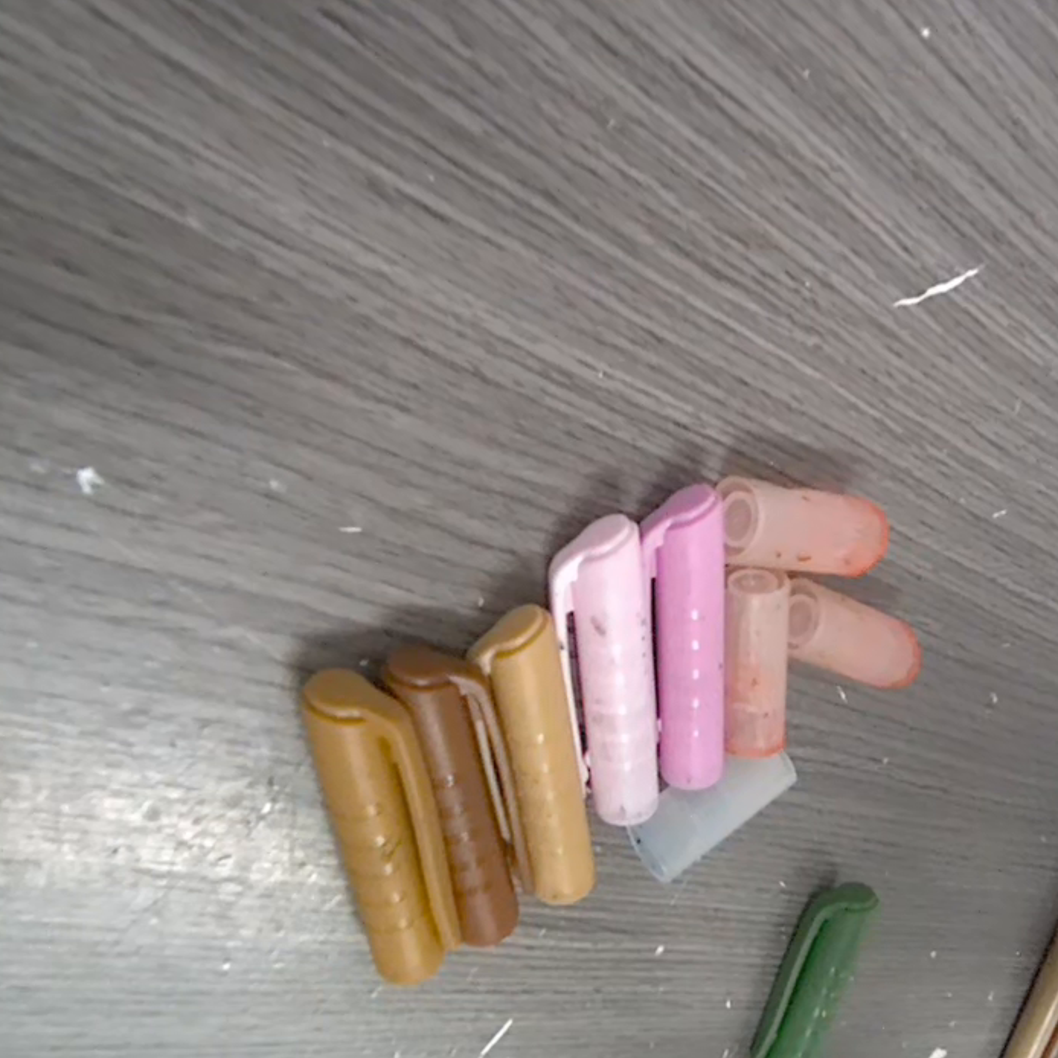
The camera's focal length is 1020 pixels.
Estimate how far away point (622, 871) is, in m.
0.225
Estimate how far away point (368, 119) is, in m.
0.140
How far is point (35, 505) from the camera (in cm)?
13.5
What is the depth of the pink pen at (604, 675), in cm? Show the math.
Actual size ≈ 5.7 cm
Opposite edges: (594, 521), (614, 824)
Size in pixels = √((614 - 594)² + (824 - 521)²) = 304 px
Depth = focal length · actual size / size in pixels = 1020 · 5.7 / 304 = 19.1 cm
